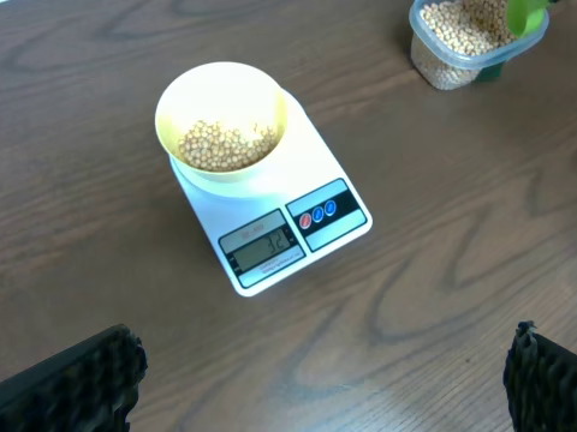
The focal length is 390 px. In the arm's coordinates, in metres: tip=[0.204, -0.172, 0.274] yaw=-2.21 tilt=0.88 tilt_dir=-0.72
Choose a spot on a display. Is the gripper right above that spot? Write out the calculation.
Display: pixel (271, 244)
Where the gripper would land: (296, 378)
Error right in the image ≈ -0.030 m
Error up in the image ≈ 0.120 m
Image right, in the arm's axes = (cos(yaw), sin(yaw)) = (cos(-2.21), sin(-2.21)) = (-0.597, -0.803)
Image up, in the arm's axes = (-sin(yaw), cos(yaw)) = (0.803, -0.597)
Move = error right × image right + error up × image up = -0.030 × (-0.597, -0.803) + 0.120 × (0.803, -0.597) = (0.114, -0.048) m
New position = tip + move = (0.204, -0.172) + (0.114, -0.048) = (0.318, -0.220) m
Length of the move = √(0.114² + (-0.048)²) = 0.124 m
Lined up (within 0.02 m)? 0.124 ≥ 0.02, so no
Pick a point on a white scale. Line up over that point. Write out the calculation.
White scale: pixel (297, 215)
Where the gripper would land: (296, 378)
Error right in the image ≈ -0.006 m
Error up in the image ≈ 0.150 m
Image right, in the arm's axes = (cos(yaw), sin(yaw)) = (cos(-2.21), sin(-2.21)) = (-0.597, -0.803)
Image up, in the arm's axes = (-sin(yaw), cos(yaw)) = (0.803, -0.597)
Move = error right × image right + error up × image up = -0.006 × (-0.597, -0.803) + 0.150 × (0.803, -0.597) = (0.124, -0.085) m
New position = tip + move = (0.204, -0.172) + (0.124, -0.085) = (0.328, -0.257) m
Length of the move = √(0.124² + (-0.085)²) = 0.150 m
Lined up before the move (within 0.02 m)? 0.150 ≥ 0.02, so no
